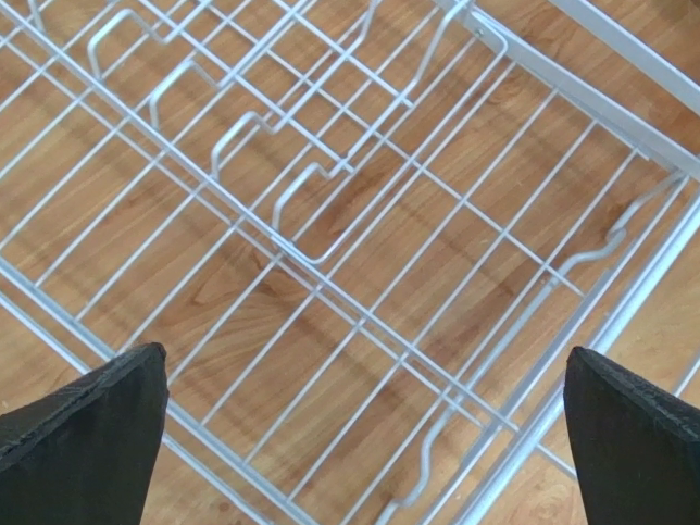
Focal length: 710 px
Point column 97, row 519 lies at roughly 11.1 centimetres from the camera.
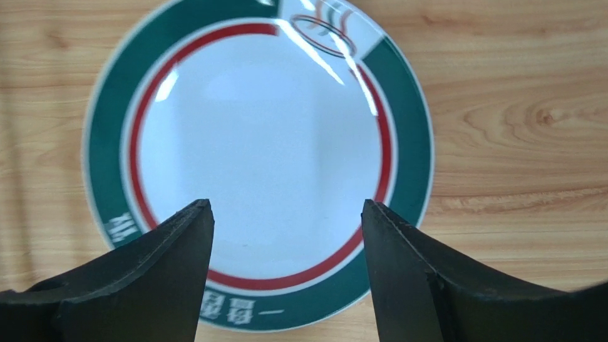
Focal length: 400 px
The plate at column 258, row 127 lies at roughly 24.5 centimetres from the camera.
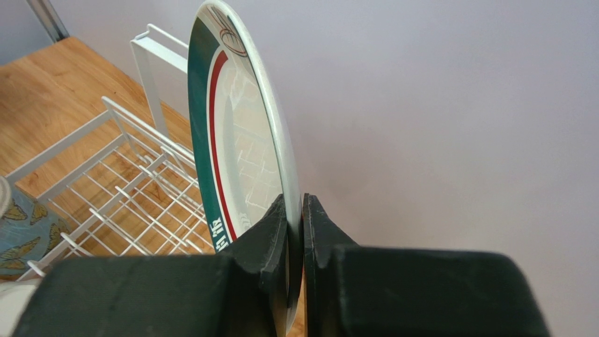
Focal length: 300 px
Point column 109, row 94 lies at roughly 57.8 centimetres from the camera.
